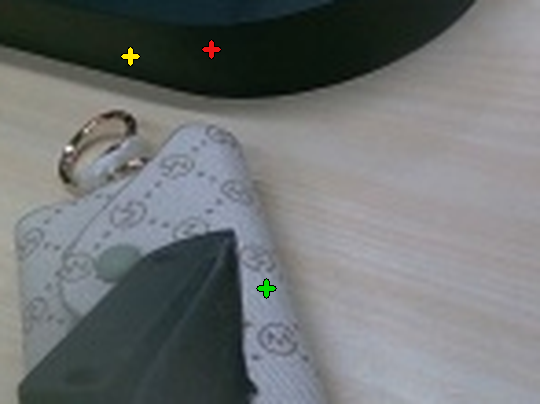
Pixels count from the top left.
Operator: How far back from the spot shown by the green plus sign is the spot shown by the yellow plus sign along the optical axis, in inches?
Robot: 3.7 inches.
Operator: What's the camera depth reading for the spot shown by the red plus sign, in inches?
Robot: 10.0 inches.
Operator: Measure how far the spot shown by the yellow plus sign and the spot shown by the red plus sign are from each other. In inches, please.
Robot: 1.4 inches.
